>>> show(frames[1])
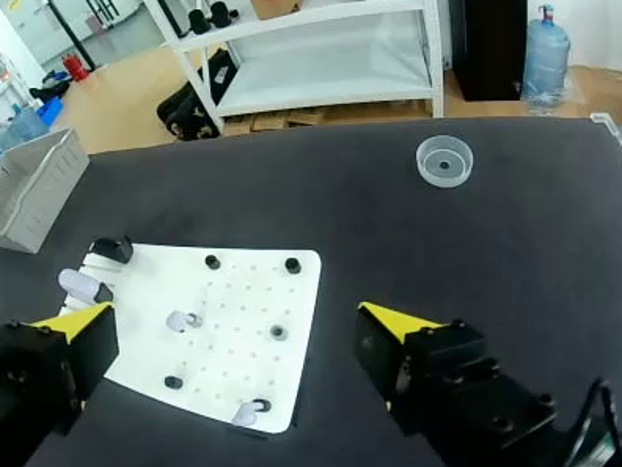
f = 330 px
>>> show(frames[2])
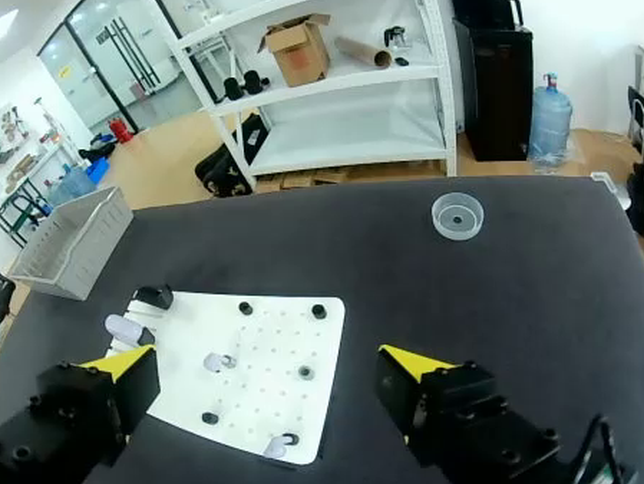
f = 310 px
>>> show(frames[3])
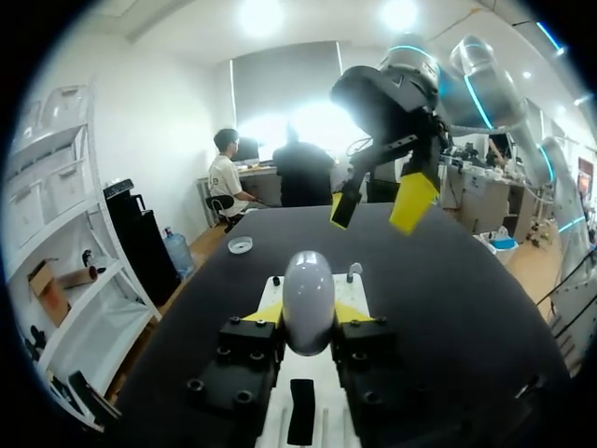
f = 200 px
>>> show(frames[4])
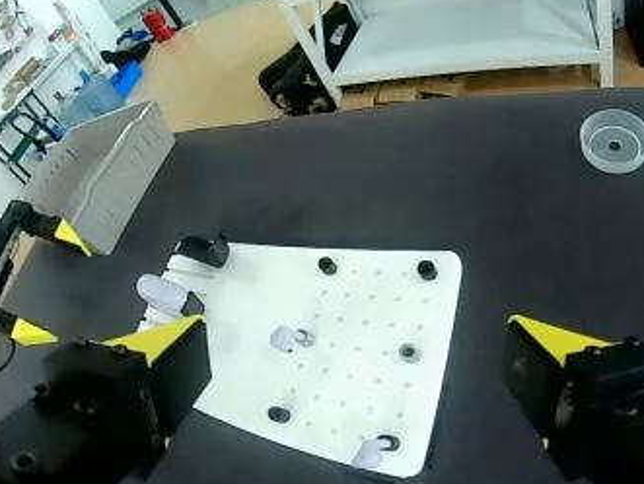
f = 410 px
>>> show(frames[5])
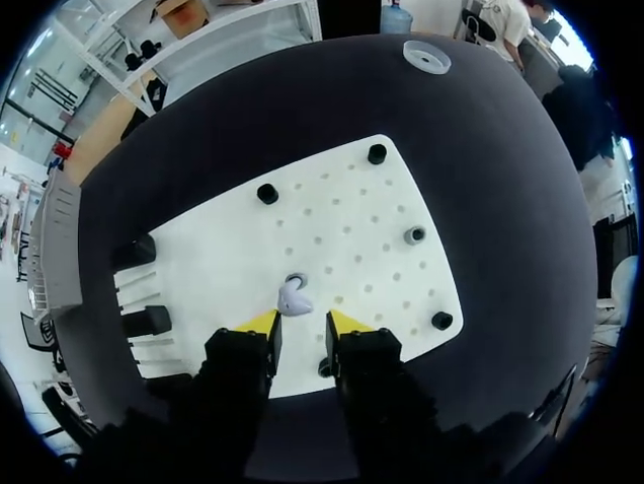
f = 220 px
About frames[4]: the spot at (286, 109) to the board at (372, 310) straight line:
5.6 ft.
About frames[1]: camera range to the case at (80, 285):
0.9 ft.
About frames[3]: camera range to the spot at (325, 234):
1.6 ft.
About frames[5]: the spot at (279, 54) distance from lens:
0.6 ft.
